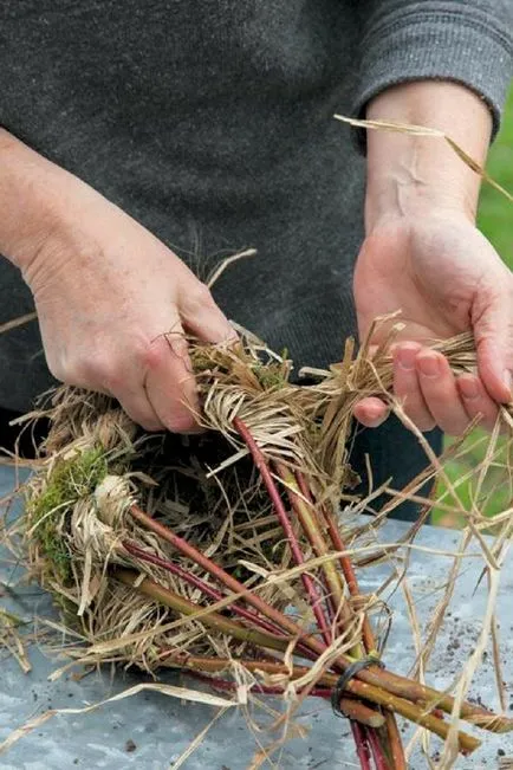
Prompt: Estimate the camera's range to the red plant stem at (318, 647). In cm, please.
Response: Close to 85.8 centimeters.

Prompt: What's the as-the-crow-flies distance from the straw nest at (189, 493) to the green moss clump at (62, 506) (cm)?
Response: About 8.5 centimeters apart.

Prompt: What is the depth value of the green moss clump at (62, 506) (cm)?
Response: Roughly 94.3 centimeters.

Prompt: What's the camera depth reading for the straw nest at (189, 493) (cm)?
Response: 100.5 centimeters, roughly.

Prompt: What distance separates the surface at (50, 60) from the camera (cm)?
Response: That's 103.3 centimeters.

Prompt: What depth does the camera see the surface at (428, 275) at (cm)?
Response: 99.7 centimeters or so.

